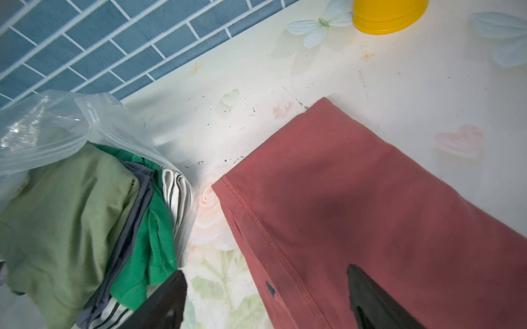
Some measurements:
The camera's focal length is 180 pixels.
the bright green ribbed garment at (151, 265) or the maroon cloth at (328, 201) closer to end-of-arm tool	the maroon cloth
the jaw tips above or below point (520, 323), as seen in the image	above
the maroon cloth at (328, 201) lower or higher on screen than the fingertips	higher
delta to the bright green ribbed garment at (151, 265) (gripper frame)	left 13.7 cm, down 10.8 cm and forward 8.6 cm
